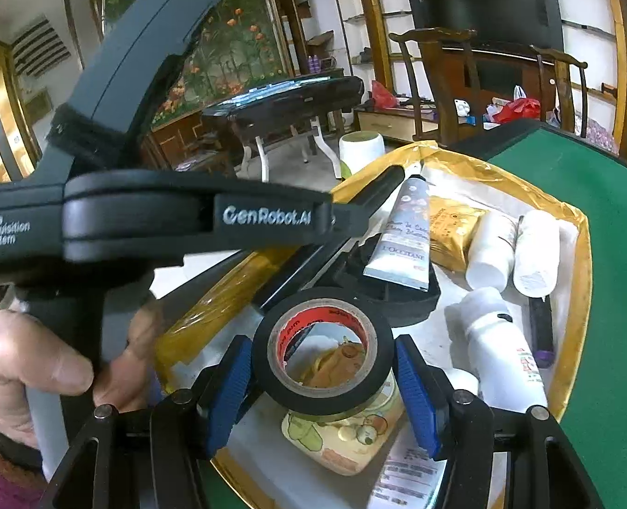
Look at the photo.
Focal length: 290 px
Between the printed round tin @ (345, 438) and the hand-cream tube @ (405, 234), the one that comes first in depth is the printed round tin.
In this photo, of the black tape roll @ (266, 364) and the bar @ (375, 188), the more distant one is the bar.
The gold packet @ (452, 230) lies at roughly 17.1 cm from the camera.
